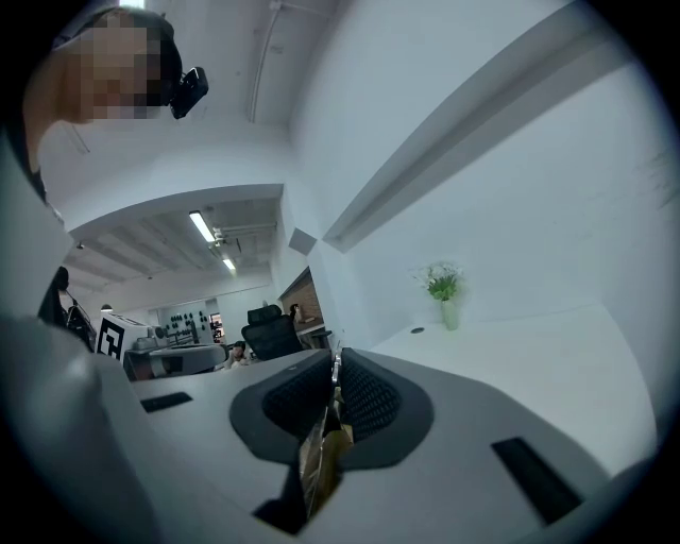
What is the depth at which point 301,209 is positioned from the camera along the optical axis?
1.351m

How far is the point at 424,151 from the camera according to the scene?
1.837 ft

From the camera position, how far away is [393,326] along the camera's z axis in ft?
3.215

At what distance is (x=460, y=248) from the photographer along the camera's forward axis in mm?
553

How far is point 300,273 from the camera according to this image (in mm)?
2402

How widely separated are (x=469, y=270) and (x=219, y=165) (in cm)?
209.3

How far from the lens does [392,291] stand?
944mm

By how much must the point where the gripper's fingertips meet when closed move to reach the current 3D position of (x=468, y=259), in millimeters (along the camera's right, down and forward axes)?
(513, -93, 426)

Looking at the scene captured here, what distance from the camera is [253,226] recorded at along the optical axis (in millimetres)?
3526

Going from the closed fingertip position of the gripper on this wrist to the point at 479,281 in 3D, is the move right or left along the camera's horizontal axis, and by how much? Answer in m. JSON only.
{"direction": "right", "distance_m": 0.548}

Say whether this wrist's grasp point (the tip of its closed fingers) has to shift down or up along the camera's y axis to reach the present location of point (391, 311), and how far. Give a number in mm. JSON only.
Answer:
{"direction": "down", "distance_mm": 216}

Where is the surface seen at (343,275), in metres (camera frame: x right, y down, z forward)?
(0.035, 0.049, 1.326)

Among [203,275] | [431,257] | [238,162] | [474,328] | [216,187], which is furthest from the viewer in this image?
[203,275]

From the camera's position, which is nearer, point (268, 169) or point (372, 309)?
point (372, 309)

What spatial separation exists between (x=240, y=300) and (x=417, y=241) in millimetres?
5986

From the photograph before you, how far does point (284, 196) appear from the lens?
4.941 feet

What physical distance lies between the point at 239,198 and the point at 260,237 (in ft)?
10.486

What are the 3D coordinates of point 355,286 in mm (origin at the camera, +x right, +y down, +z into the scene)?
(131, 136, 1308)

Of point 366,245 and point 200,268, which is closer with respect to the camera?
point 366,245

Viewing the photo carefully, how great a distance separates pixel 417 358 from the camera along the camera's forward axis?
1.538ft

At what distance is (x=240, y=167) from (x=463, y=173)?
70.42 inches

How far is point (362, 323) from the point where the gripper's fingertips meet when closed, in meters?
1.252

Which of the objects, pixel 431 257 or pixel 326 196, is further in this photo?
pixel 326 196

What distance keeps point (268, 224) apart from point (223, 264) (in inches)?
125.41

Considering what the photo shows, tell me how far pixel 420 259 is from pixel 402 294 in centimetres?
24.2

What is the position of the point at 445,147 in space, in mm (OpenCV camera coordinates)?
(439, -508, 494)

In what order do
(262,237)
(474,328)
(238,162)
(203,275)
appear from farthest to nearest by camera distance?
(203,275) > (262,237) > (238,162) > (474,328)
